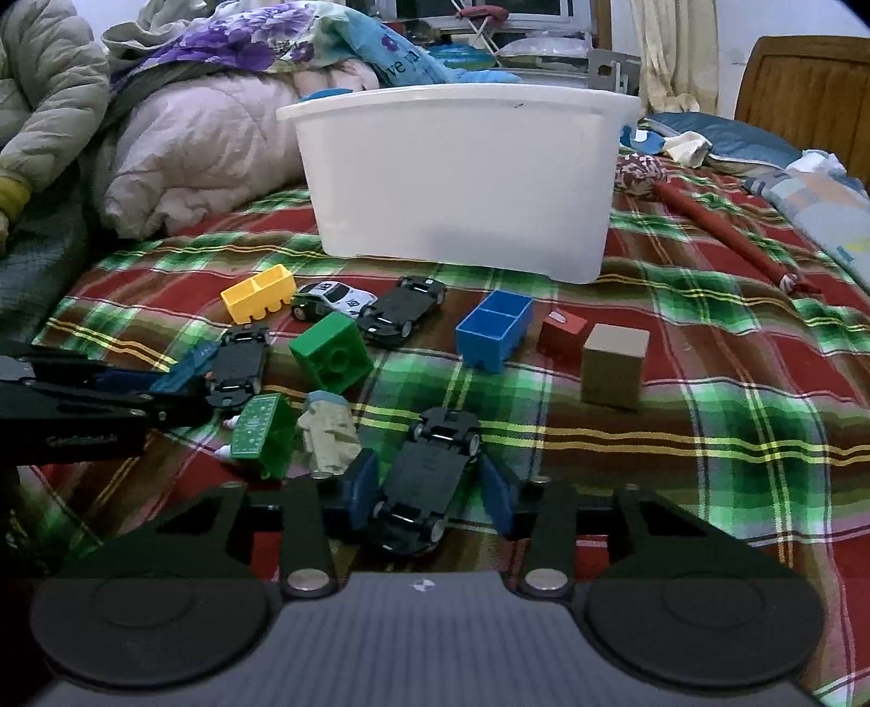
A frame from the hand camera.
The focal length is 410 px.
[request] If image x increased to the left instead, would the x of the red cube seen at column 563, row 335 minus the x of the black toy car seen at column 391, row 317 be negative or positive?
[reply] Negative.
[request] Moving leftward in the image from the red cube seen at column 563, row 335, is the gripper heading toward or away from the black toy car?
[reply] Toward.
